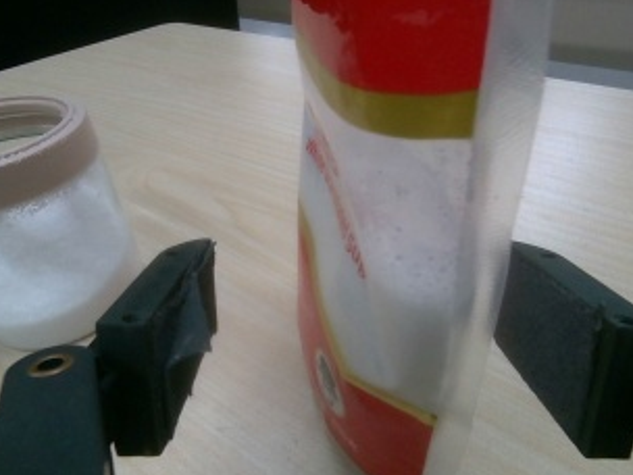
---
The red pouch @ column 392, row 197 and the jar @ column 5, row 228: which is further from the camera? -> The jar.
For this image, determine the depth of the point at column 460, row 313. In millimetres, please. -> About 86 millimetres.
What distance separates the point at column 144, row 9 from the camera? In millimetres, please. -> About 1111 millimetres.
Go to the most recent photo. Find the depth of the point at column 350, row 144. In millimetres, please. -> About 79 millimetres.
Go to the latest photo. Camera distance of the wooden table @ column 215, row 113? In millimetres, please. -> About 412 millimetres.
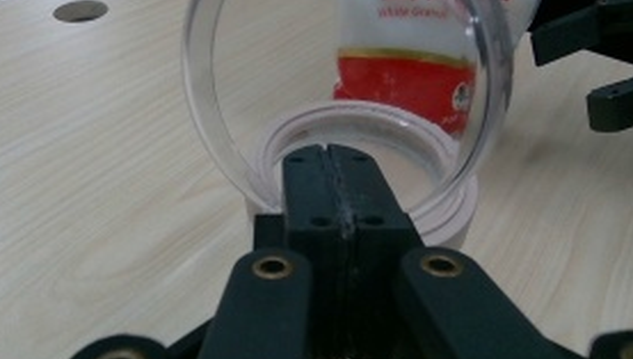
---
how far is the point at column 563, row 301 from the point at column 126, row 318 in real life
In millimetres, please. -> About 209 millimetres.
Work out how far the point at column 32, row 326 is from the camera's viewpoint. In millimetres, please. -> About 215 millimetres.
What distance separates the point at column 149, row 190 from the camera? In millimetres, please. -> About 281 millimetres.
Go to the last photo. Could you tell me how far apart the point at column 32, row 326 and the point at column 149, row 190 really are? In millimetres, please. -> About 93 millimetres.
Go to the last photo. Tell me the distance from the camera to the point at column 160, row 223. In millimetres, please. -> About 265 millimetres.
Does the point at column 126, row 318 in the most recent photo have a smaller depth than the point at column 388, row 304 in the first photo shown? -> No.
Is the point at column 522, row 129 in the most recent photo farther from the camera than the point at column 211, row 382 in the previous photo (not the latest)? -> Yes.
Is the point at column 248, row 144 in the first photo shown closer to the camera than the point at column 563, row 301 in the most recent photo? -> No.
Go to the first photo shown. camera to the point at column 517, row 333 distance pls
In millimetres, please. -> About 90 millimetres.
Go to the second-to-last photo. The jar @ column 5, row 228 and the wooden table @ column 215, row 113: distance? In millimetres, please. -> About 272 millimetres.
